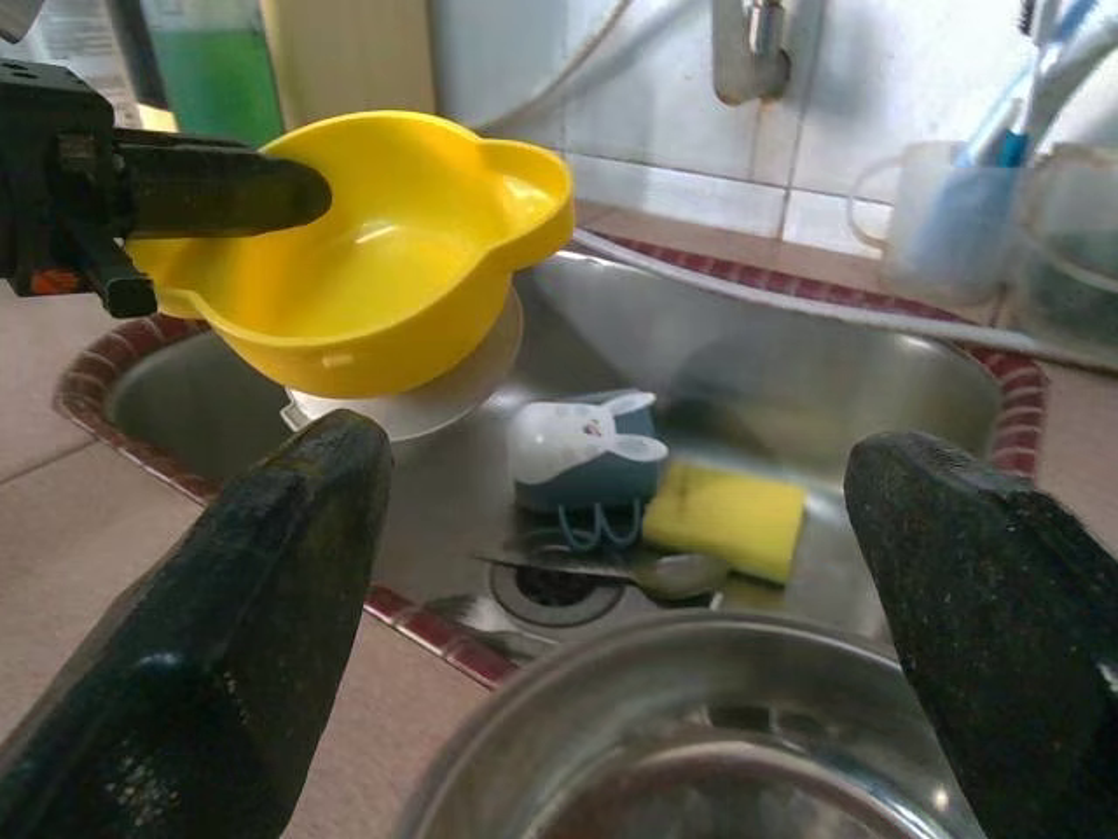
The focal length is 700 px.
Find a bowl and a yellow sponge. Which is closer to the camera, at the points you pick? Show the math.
Bowl: pixel (362, 301), depth ≈ 27.2 cm
Yellow sponge: pixel (736, 516), depth ≈ 45.6 cm
Comparison: 27.2 < 45.6
Closer to the camera: bowl
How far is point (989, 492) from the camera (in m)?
0.07
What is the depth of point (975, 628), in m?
0.07
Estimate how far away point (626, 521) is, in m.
0.47
